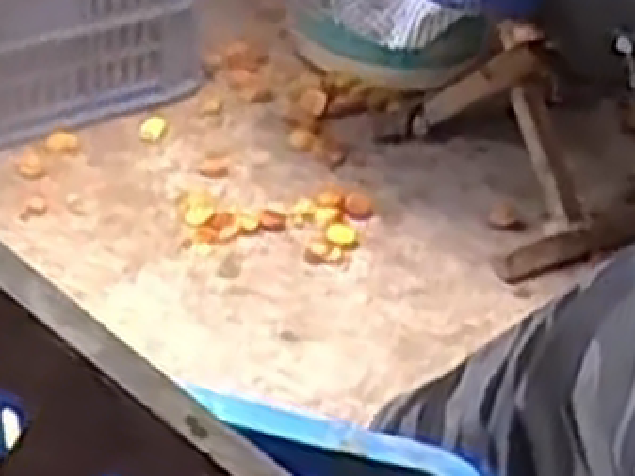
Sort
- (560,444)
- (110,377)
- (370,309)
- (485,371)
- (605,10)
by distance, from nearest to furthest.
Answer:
(110,377) < (560,444) < (485,371) < (605,10) < (370,309)

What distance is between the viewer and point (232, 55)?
1.551 metres

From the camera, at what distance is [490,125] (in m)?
1.485

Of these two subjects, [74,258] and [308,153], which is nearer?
[74,258]

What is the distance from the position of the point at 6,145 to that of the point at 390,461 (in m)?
0.831

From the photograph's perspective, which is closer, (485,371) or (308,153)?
(485,371)

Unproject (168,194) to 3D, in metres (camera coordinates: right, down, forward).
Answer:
(-0.141, -0.042, 1.391)

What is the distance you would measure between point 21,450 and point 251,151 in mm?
945

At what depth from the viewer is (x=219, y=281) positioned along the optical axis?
4.245 feet

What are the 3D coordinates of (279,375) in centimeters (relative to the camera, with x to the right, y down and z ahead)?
(-3.0, 11.1, 119.6)

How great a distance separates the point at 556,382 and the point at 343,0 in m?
0.745

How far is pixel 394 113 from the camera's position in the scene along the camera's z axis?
151.9 cm

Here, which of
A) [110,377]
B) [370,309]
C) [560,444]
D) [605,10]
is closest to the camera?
[110,377]

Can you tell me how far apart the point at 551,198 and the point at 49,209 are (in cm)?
48.3

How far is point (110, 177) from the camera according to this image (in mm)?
1407

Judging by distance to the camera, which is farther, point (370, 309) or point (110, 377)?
point (370, 309)

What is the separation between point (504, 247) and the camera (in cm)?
132.8

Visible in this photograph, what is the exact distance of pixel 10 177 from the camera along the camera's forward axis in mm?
1391

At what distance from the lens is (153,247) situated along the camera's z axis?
4.355 feet

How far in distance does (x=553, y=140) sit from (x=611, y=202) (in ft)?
0.320

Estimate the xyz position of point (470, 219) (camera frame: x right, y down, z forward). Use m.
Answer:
(0.145, -0.018, 1.380)

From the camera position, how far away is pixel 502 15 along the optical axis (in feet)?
3.838

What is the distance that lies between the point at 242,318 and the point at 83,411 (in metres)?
0.737
